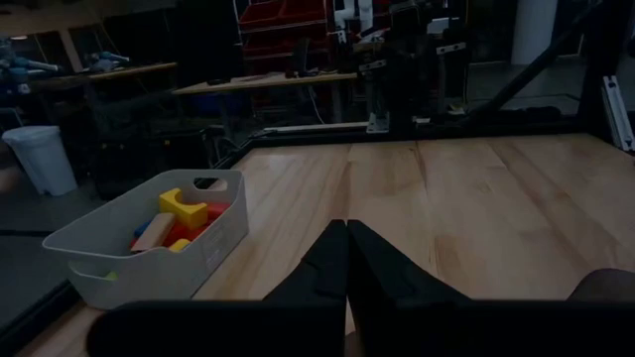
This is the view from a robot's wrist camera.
Which object lies further away from the lens, the surface at x=399, y=274 or the surface at x=278, y=24?
the surface at x=278, y=24

If you measured from the camera, would the surface at x=263, y=202 or the surface at x=151, y=106 be closer?
the surface at x=263, y=202

i need the depth for the surface at x=55, y=227
96.2 inches

Find the depth of the surface at x=403, y=213.
17.5 inches

What depth would a depth sensor at the camera report for the surface at x=141, y=259?
11.1 inches

Give me the direct distance from the surface at x=403, y=213 to the surface at x=55, y=227.
116.3 inches

